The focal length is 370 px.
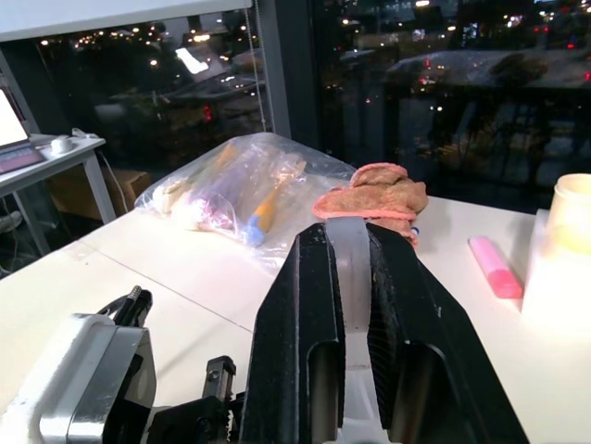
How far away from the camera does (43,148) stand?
1.261 m

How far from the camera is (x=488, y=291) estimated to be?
0.431 meters

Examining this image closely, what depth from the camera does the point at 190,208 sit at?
23.88 inches

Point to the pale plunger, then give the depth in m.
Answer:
[350, 253], 0.081 m

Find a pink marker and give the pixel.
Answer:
(497, 267)

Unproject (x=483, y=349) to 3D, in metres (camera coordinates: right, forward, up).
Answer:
(0.031, 0.061, -0.021)

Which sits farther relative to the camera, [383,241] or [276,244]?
[276,244]

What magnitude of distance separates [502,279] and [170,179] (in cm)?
56.3

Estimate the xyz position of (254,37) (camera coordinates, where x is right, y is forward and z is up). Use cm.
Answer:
(-11.8, 104.7, 53.1)

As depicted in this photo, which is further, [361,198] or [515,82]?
[515,82]

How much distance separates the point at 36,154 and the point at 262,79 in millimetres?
789

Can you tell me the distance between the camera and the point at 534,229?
0.404 m

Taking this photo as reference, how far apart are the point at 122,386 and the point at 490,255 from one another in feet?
1.541

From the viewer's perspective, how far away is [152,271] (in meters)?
0.551

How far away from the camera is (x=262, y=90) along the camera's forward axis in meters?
1.093

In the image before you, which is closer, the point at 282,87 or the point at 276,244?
the point at 276,244

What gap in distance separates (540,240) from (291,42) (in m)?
0.825

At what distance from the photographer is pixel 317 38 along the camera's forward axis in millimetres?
989

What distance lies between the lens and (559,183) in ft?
1.298
